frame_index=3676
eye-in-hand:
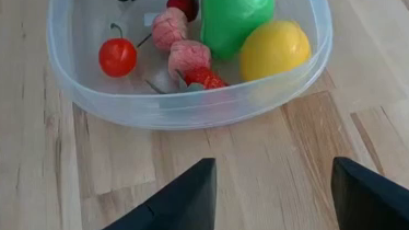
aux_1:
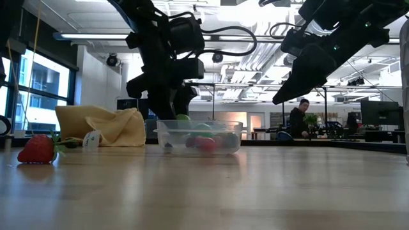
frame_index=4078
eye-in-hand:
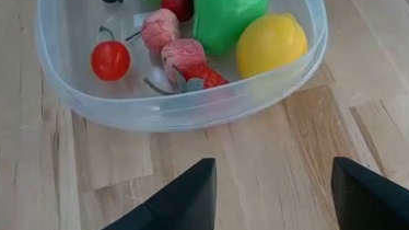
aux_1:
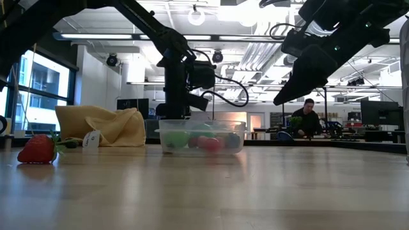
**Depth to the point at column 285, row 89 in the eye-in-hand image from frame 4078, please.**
Maybe 211 mm.

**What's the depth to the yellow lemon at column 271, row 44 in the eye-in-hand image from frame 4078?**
Looks like 210 mm.

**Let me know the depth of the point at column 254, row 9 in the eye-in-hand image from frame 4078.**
About 228 mm.

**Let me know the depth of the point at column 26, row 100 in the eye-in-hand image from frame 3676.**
Roughly 251 mm.

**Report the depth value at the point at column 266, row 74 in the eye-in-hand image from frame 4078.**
About 193 mm from the camera.

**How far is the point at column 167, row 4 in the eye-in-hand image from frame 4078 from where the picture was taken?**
Around 250 mm.

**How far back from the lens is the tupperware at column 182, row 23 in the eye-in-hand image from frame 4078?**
I'd say 257 mm.

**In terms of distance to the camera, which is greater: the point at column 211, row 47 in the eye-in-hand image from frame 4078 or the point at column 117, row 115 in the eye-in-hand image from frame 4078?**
Probably the point at column 211, row 47 in the eye-in-hand image from frame 4078.

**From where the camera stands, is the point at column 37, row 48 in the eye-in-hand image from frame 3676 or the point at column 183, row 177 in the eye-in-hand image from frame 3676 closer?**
The closer one is the point at column 183, row 177 in the eye-in-hand image from frame 3676.

